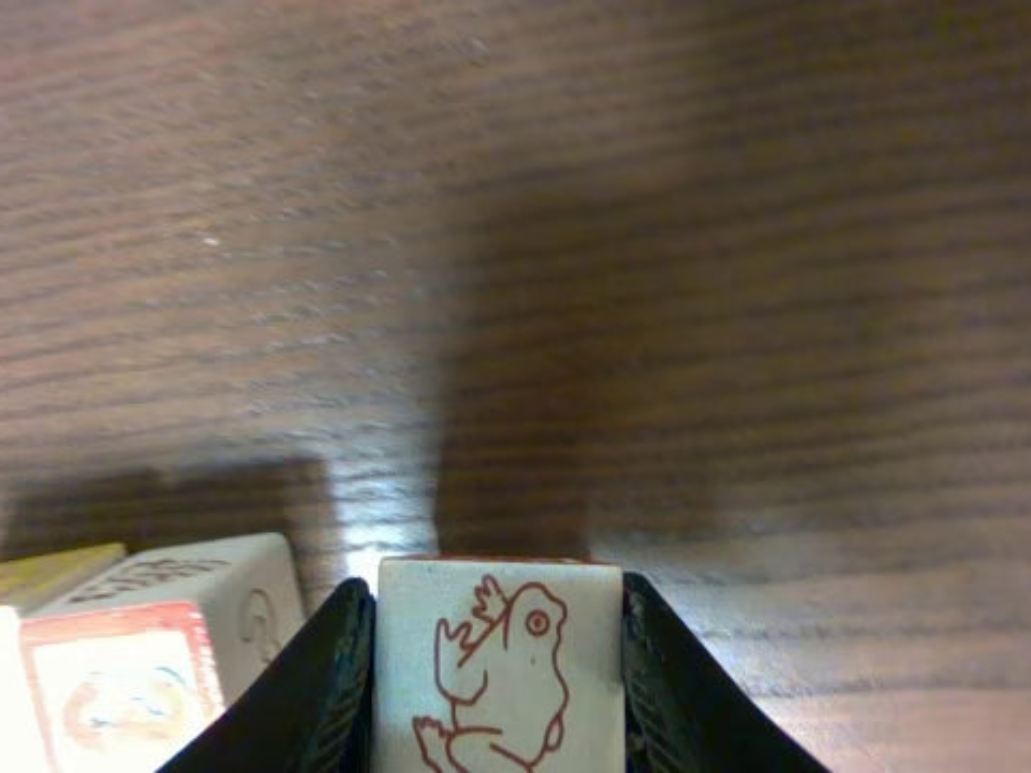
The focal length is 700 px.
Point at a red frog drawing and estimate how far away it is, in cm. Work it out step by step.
Position in the image: (501, 686)
Endpoints: (437, 674), (561, 674)
Span in pixels = 561 - 437 = 124 px
Real span ≈ 1.5 cm
Depth = focal length · real span / span in pixels = 700 · 1.5 / 124 = 8.5 cm
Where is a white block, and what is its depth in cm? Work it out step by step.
Position in the image: (497, 630)
Endpoints: (376, 665), (619, 665)
Span in pixels = 619 - 376 = 243 px
Real span ≈ 2.9 cm
Depth = focal length · real span / span in pixels = 700 · 2.9 / 243 = 8.4 cm
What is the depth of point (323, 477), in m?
0.12
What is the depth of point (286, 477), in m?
0.12
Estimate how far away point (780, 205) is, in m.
0.11
